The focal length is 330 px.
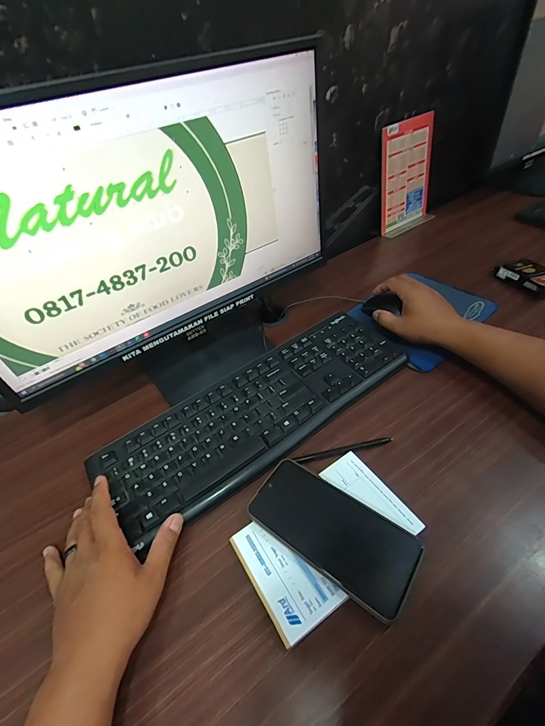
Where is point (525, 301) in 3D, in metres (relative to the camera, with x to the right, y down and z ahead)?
(0.441, -0.108, 0.581)

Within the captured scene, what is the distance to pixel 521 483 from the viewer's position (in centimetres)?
35.4

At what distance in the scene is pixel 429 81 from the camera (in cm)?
67.4

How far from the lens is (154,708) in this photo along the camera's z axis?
0.880 ft

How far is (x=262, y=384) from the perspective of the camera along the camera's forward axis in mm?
471

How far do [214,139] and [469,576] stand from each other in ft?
1.700

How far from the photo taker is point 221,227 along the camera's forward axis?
44.1 cm

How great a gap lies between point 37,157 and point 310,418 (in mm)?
390

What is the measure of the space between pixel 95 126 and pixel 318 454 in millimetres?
413

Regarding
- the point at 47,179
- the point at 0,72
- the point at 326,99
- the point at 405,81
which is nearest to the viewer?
the point at 47,179

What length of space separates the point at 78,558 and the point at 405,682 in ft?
0.991

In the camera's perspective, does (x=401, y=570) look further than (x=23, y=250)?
No

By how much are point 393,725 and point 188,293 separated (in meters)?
0.475

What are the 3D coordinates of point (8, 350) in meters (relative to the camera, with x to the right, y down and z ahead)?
(-0.296, -0.013, 0.372)

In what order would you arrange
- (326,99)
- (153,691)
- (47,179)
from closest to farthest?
(153,691)
(47,179)
(326,99)

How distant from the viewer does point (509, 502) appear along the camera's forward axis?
34.3cm

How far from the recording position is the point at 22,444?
490 mm

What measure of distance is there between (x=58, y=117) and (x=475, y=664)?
0.586 metres

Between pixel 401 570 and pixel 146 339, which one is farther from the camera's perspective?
pixel 146 339

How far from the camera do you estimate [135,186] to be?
0.361 m

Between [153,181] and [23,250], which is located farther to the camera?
[153,181]

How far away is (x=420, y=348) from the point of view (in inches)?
19.54

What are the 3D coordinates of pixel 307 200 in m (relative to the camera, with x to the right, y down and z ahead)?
(0.052, -0.243, 0.499)
